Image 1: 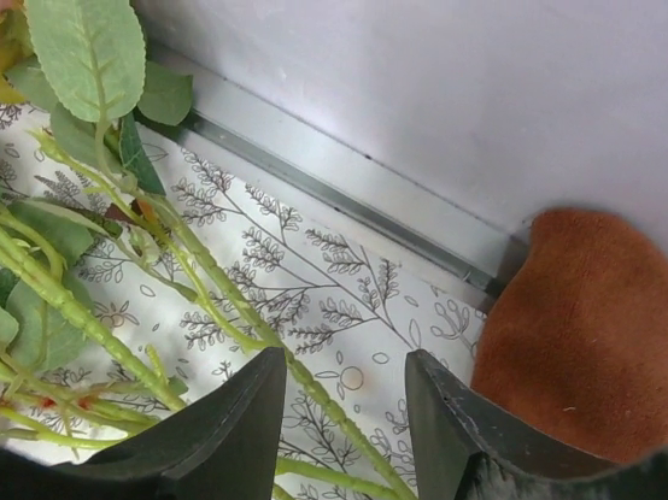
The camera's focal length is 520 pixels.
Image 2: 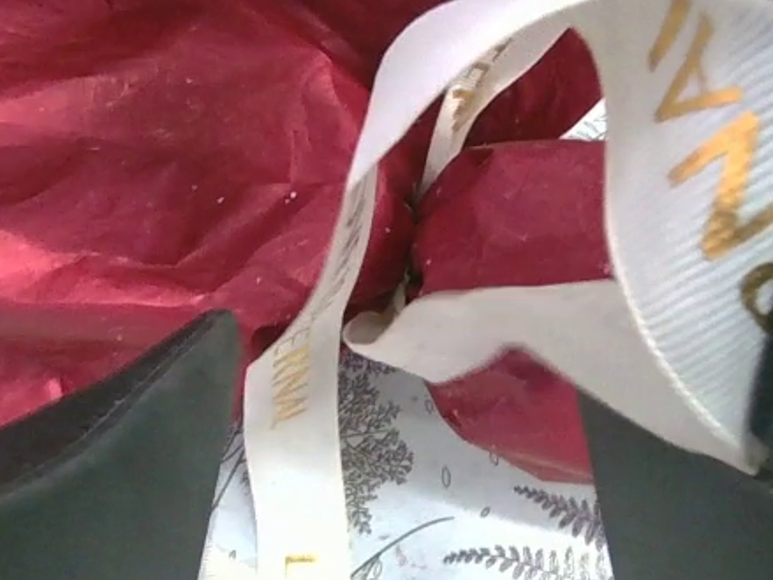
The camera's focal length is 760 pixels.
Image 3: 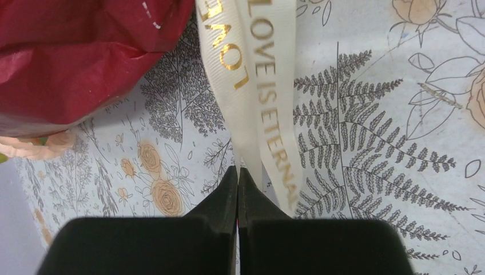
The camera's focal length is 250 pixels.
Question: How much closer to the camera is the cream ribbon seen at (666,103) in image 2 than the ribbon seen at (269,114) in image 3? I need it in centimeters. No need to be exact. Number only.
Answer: 6

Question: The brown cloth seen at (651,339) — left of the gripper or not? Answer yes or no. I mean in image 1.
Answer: no

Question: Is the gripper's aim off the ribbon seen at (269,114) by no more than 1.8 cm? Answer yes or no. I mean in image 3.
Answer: no

